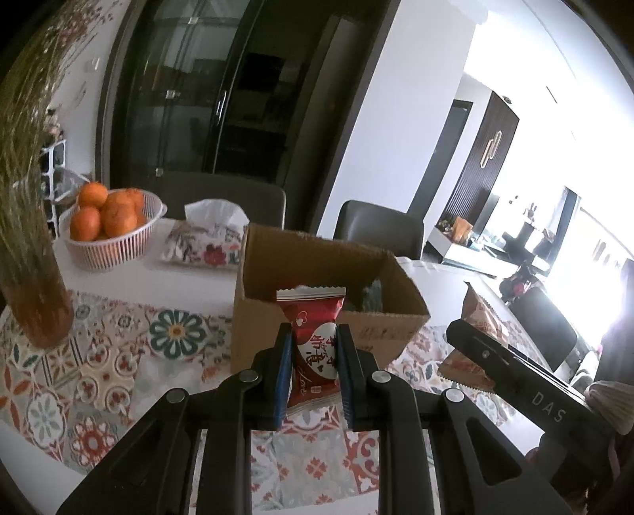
- Does pixel (423, 355) appear closer to the camera than pixel (321, 241) in this picture?
- No.
- Tell me which of pixel (401, 168) and the cardboard box at pixel (317, 277) sits nearer to the lens.
- The cardboard box at pixel (317, 277).
- Checking: how far is the table at pixel (167, 277) from my camera right now?
- About 15.3in.
